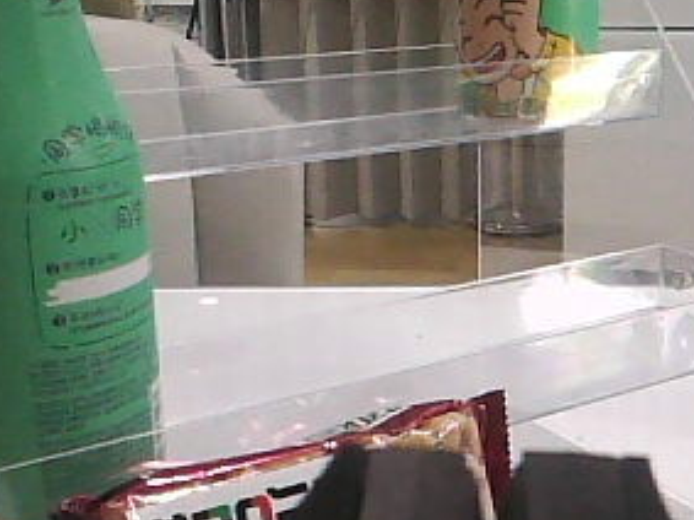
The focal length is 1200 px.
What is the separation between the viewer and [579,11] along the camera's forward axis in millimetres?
515

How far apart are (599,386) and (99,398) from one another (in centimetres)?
19.4

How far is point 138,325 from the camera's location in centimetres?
37.8

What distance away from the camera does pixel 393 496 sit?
0.103 metres

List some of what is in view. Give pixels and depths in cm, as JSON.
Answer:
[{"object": "green bottle", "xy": [30, 219], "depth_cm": 34.9}]

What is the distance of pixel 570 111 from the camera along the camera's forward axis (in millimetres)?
512

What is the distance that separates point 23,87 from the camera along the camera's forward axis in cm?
34.8

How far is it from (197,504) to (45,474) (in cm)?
5.0

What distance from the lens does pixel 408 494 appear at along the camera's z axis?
103 millimetres

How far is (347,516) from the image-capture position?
0.327 ft

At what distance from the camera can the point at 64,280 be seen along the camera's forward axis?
0.357m

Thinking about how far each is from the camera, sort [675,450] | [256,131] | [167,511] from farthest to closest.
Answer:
[675,450]
[256,131]
[167,511]

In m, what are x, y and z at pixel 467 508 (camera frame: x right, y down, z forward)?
(0.010, 0.021, 0.102)

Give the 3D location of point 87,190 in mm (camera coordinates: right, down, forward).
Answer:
(-73, -20, 354)

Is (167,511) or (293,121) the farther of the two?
(293,121)

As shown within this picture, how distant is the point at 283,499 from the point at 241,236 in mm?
1232

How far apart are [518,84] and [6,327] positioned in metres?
0.245

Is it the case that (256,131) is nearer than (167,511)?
No
